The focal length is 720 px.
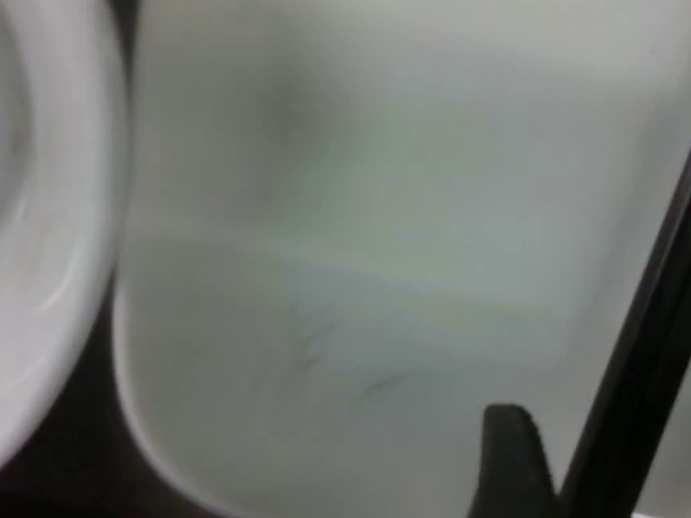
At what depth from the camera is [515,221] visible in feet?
0.48

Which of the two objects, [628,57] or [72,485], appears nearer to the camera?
[628,57]

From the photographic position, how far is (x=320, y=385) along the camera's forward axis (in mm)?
162

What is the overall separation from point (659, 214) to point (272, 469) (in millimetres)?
103

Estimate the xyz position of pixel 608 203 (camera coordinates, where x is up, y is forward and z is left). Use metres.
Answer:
(0.011, 0.144, -0.054)

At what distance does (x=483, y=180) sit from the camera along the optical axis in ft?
0.48

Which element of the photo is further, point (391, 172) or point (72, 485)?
point (72, 485)

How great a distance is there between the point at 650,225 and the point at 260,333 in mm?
86

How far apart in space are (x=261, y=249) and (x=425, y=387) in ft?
0.16

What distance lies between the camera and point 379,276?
154mm

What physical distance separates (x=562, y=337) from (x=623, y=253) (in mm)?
23

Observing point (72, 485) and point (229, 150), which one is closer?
point (229, 150)

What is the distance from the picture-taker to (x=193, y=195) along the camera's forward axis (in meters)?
0.15

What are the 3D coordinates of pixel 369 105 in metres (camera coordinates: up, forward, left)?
(0.030, 0.143, -0.005)

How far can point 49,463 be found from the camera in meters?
0.18

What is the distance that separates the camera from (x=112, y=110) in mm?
149

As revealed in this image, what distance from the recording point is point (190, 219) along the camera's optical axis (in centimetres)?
15.4

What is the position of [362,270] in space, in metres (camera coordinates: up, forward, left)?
(-0.002, 0.154, -0.004)

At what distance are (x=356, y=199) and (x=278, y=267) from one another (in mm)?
23

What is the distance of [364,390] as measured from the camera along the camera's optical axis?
0.532 feet

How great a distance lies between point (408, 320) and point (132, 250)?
0.199 feet
